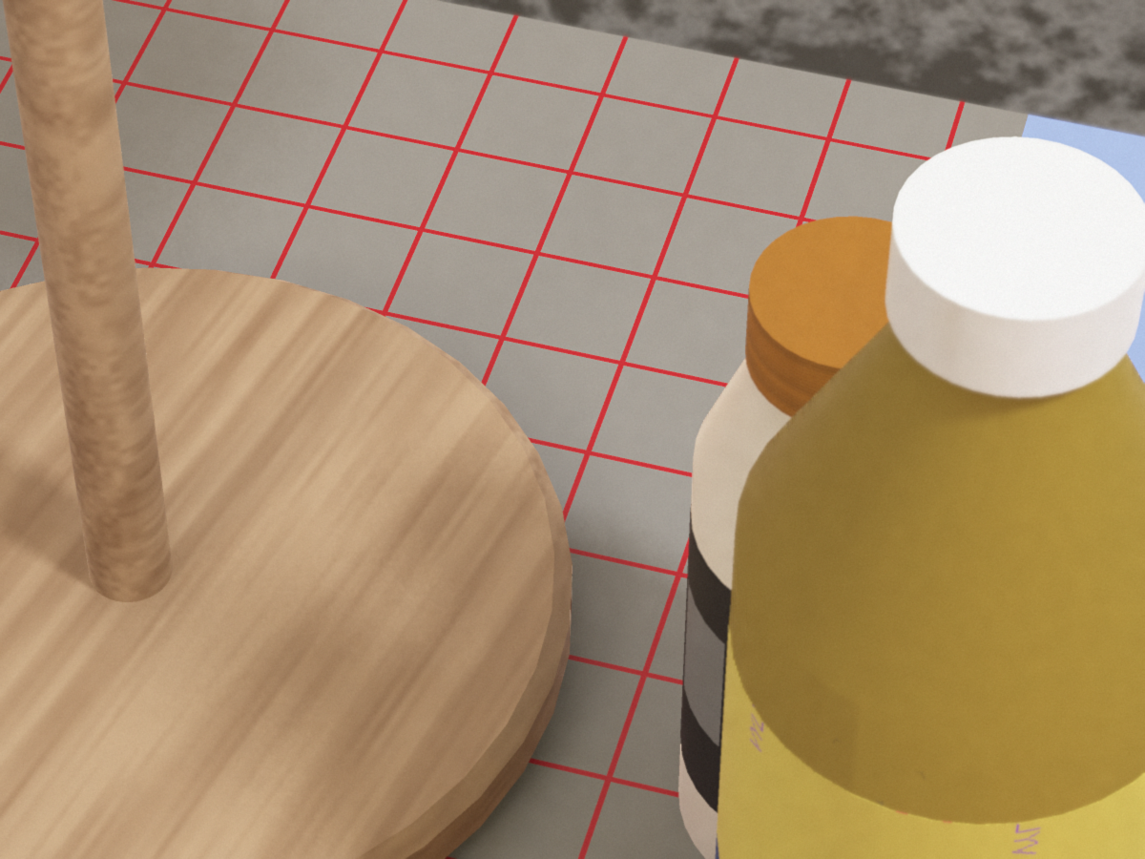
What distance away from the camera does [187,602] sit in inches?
23.51

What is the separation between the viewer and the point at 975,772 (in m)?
0.441

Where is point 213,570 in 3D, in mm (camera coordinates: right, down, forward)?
(-60, 24, 602)

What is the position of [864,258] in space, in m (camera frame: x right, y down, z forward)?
(0.041, -0.024, 0.504)

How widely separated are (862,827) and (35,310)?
0.240m

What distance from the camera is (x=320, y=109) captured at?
69.8cm

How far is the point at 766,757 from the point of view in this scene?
463 millimetres

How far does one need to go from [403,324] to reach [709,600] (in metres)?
0.143

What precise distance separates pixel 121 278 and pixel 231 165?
0.147 metres

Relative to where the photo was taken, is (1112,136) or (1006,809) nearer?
(1006,809)

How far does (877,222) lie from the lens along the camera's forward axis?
0.509 m

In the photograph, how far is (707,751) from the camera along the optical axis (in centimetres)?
55.9

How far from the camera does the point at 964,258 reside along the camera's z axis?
411 mm

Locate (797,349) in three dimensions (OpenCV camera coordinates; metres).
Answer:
(0.031, -0.011, 0.492)

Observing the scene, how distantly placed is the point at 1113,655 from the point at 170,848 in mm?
186

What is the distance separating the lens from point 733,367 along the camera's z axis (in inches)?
25.69

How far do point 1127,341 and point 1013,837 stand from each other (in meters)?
0.071

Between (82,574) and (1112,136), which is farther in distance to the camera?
(1112,136)

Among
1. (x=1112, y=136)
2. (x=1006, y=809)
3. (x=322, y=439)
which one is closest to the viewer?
(x=1006, y=809)

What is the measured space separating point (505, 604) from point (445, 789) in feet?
0.129

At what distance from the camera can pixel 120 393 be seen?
1.838 feet

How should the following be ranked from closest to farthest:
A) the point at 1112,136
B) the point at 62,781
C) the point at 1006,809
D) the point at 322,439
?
the point at 1006,809 → the point at 62,781 → the point at 322,439 → the point at 1112,136
